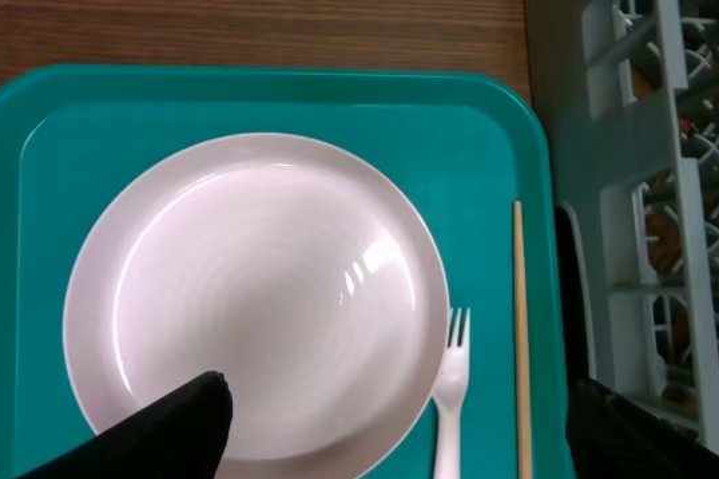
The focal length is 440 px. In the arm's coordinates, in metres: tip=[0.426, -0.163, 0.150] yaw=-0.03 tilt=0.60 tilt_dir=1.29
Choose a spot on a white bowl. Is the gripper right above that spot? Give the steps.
White bowl: pixel (258, 269)
Going straight down, the gripper lands at: (352, 334)
Error right in the picture ≈ -0.052 m
Error up in the picture ≈ 0.034 m
Picture right, in the arm's axes = (cos(yaw), sin(yaw)) = (cos(-0.03), sin(-0.03)) = (1.000, -0.030)
Picture up, in the arm's axes = (-sin(yaw), cos(yaw)) = (0.030, 1.000)
Move = error right * picture right + error up * picture up = -0.052 * (1.000, -0.030) + 0.034 * (0.030, 1.000) = (-0.051, 0.036) m
Goal = tip + move = (0.426, -0.163) + (-0.051, 0.036) = (0.375, -0.127) m
Distance to move = sqrt((-0.051)^2 + 0.036^2) = 0.062 m
Lined up (within 0.02 m)? 0.062 >= 0.02, so no
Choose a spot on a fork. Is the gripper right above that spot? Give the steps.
Fork: pixel (451, 381)
Going straight down, the gripper lands at: (352, 334)
Error right in the picture ≈ 0.054 m
Error up in the picture ≈ -0.025 m
Picture right, in the arm's axes = (cos(yaw), sin(yaw)) = (cos(-0.03), sin(-0.03)) = (1.000, -0.030)
Picture up, in the arm's axes = (-sin(yaw), cos(yaw)) = (0.030, 1.000)
Move = error right * picture right + error up * picture up = 0.054 * (1.000, -0.030) + (-0.025) * (0.030, 1.000) = (0.053, -0.027) m
Goal = tip + move = (0.426, -0.163) + (0.053, -0.027) = (0.479, -0.190) m
Distance to move = sqrt(0.053^2 + (-0.027)^2) = 0.059 m
Lined up (within 0.02 m)? 0.059 >= 0.02, so no
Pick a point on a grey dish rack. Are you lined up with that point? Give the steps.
Grey dish rack: pixel (680, 84)
Going straight down, the gripper lands at: (352, 334)
Error right in the picture ≈ 0.123 m
Error up in the picture ≈ 0.108 m
Picture right, in the arm's axes = (cos(yaw), sin(yaw)) = (cos(-0.03), sin(-0.03)) = (1.000, -0.030)
Picture up, in the arm's axes = (-sin(yaw), cos(yaw)) = (0.030, 1.000)
Move = error right * picture right + error up * picture up = 0.123 * (1.000, -0.030) + 0.108 * (0.030, 1.000) = (0.126, 0.104) m
Goal = tip + move = (0.426, -0.163) + (0.126, 0.104) = (0.552, -0.059) m
Distance to move = sqrt(0.126^2 + 0.104^2) = 0.163 m
Lined up (within 0.02 m)? 0.163 >= 0.02, so no
